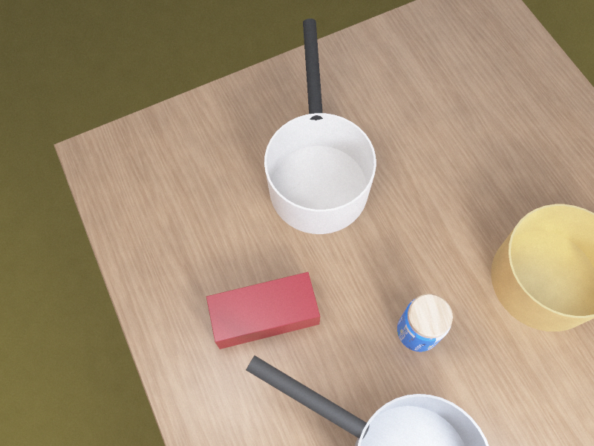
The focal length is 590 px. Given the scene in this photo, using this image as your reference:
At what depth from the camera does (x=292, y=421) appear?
0.842 meters

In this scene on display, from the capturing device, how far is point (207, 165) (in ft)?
3.299

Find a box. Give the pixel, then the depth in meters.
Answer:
[263, 310], 0.852 meters

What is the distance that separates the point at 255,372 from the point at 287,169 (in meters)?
0.373

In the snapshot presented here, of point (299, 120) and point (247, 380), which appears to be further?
point (299, 120)

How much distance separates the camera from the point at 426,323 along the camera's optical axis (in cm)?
79.2

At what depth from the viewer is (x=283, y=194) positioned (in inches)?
38.50

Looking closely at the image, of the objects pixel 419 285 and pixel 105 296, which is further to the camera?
pixel 105 296

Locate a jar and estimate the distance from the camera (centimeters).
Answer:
[425,322], 79.3 centimeters

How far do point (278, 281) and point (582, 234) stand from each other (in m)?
0.473

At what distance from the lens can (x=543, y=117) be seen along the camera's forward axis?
3.392 ft

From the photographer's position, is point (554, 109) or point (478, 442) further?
point (554, 109)

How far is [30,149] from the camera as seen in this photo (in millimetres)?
2050

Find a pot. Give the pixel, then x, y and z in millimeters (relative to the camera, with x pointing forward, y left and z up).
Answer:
[318,160], at (1002, -37, 105)

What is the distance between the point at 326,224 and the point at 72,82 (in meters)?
1.598

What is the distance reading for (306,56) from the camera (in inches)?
37.73

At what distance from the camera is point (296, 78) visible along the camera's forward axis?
1.073m

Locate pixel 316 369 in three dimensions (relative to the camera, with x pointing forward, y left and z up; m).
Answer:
(0.870, -0.029, -0.215)

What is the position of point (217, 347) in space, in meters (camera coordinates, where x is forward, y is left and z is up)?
(0.884, 0.120, -0.186)

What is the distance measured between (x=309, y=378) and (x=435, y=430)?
19.0cm
